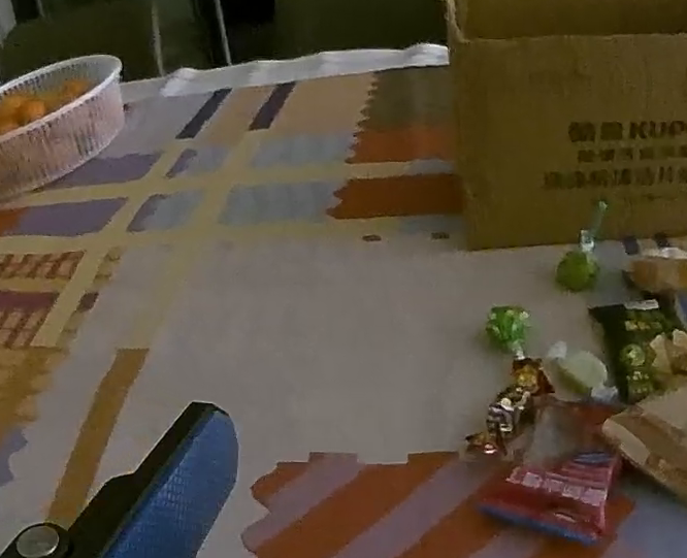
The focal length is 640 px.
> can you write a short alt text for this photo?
a table with a patterned cloth holds wrapped snacks, a cardboard box and a basket of orange items, with a blue and black gripper part in the foreground.
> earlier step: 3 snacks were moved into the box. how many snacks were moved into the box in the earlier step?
3 snacks
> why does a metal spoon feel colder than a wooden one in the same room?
metal conducts heat away from your hand faster than wood does.
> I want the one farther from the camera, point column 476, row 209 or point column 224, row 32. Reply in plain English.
Comparing how far point column 476, row 209 and point column 224, row 32 are from the camera, the farther is point column 224, row 32.
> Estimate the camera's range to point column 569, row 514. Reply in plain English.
Point column 569, row 514 is at a depth of 9.3 in.
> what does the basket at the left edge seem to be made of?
white plastic
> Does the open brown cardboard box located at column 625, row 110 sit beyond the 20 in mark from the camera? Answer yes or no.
no
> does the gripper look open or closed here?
i can't tell, since only one blue and black finger is clearly in view.
